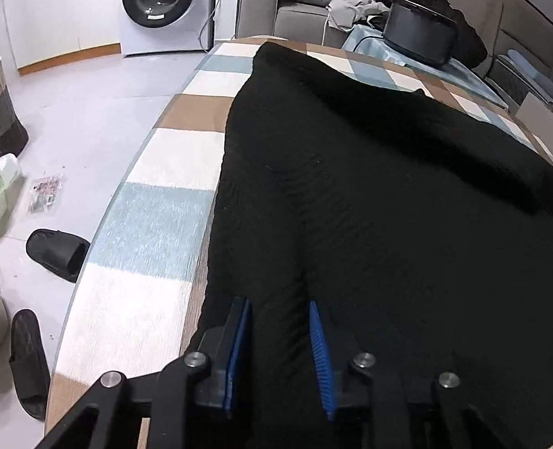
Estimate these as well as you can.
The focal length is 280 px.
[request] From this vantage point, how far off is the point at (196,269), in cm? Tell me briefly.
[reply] The range from the camera to the point at (196,269) is 16.9 cm.
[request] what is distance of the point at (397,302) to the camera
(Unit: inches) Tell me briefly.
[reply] The distance between the lens and the point at (397,302) is 5.5 in.
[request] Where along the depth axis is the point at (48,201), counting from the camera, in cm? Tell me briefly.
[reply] From the viewpoint of this photo, the point at (48,201) is 90.1 cm away.
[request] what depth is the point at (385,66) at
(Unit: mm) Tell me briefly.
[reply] In camera coordinates, the point at (385,66) has a depth of 481 mm.
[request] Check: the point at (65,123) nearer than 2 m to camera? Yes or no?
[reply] Yes
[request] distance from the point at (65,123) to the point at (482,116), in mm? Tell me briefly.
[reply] Between the point at (65,123) and the point at (482,116), the distance is 1922 mm.
